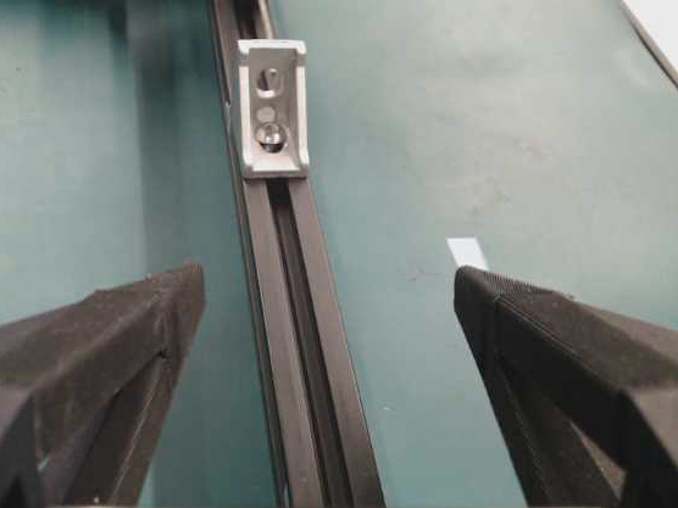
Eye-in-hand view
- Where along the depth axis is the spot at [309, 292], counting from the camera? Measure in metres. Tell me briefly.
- Along the camera's viewing axis, the spot at [309, 292] is 0.197 metres out.
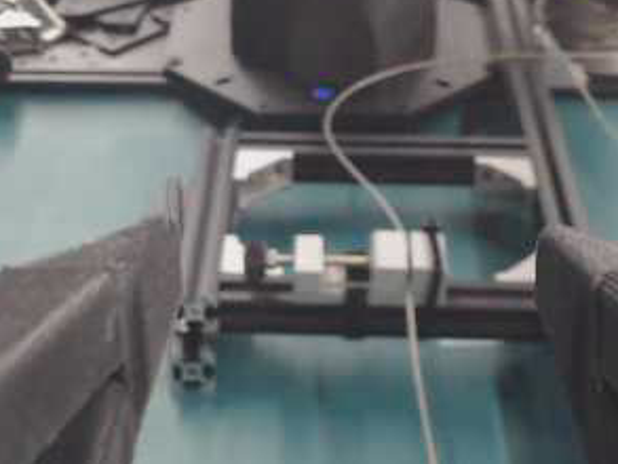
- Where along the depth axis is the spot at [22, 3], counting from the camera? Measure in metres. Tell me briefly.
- Along the camera's viewing axis, the spot at [22, 3] is 0.889 metres out.
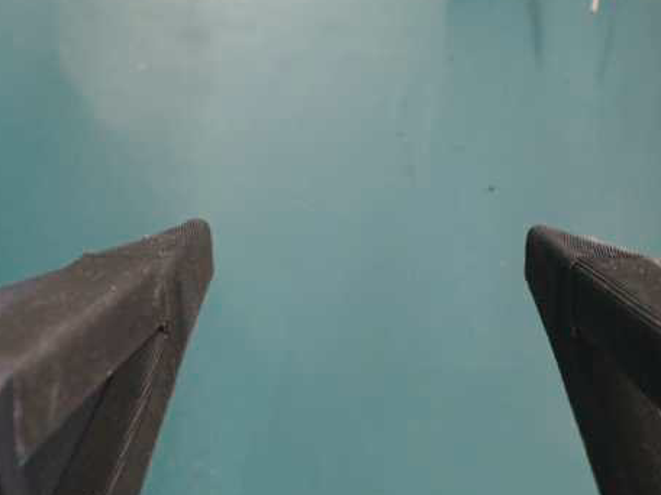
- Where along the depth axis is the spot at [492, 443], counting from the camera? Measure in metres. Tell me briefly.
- Along the camera's viewing axis, the spot at [492, 443] is 0.253 metres out.
